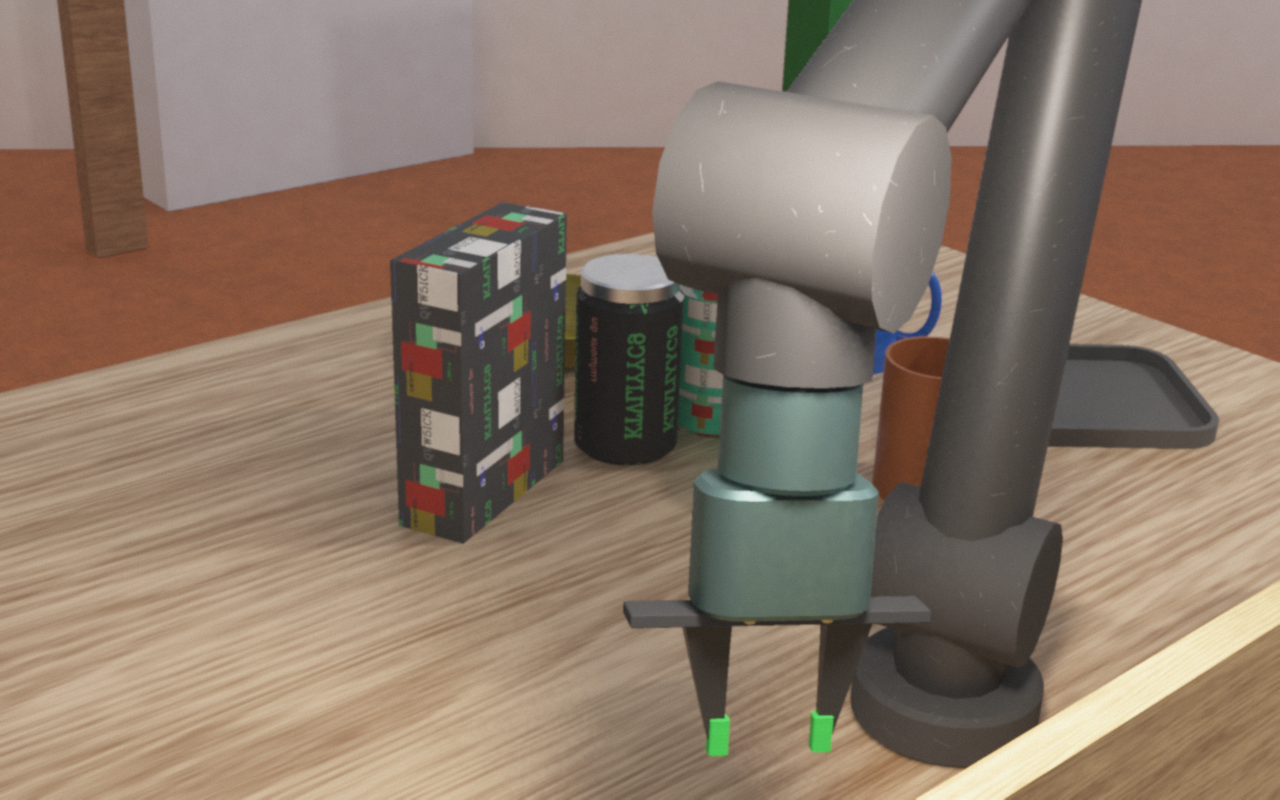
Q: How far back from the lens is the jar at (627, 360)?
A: Approx. 4.1 ft.
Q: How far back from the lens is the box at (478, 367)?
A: Approx. 3.7 ft.
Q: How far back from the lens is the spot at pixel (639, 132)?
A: Approx. 14.7 ft.
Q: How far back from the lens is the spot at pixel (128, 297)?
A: Approx. 11.0 ft.
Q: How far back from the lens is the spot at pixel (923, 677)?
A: Approx. 3.2 ft.
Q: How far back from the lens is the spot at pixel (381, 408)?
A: Approx. 4.5 ft.
